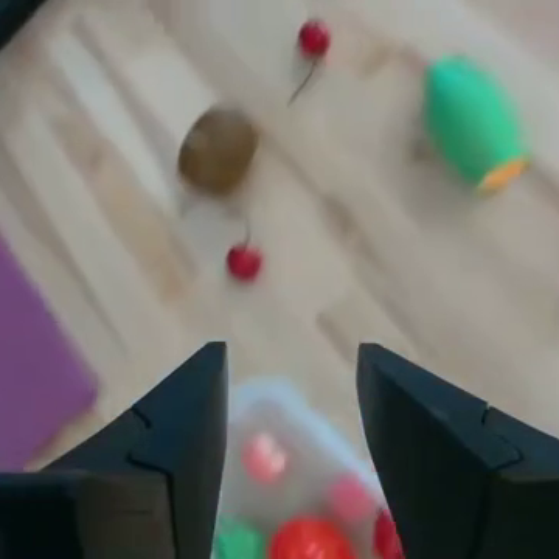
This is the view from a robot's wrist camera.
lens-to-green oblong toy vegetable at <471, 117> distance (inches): 12.1
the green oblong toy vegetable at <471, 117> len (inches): 3.5
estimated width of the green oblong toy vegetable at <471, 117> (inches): 1.9
